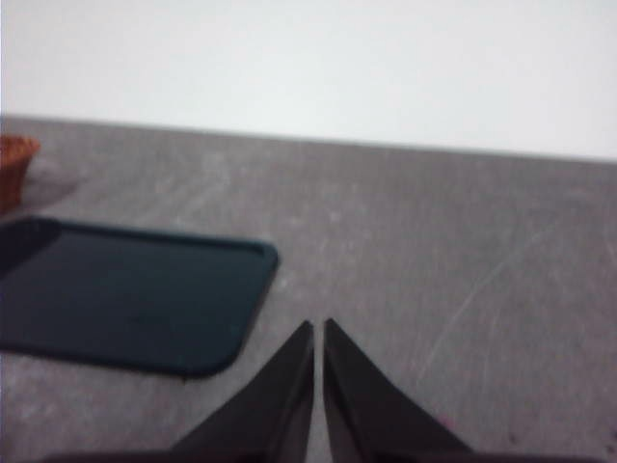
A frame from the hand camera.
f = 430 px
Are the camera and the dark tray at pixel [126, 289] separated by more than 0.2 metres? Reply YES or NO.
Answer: YES
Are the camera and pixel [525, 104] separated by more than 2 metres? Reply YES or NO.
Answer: NO
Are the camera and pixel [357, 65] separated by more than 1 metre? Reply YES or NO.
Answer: NO
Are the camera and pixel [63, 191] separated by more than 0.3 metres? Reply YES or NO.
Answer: YES
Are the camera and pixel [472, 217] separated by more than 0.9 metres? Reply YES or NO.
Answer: NO
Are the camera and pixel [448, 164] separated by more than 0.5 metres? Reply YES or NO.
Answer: YES
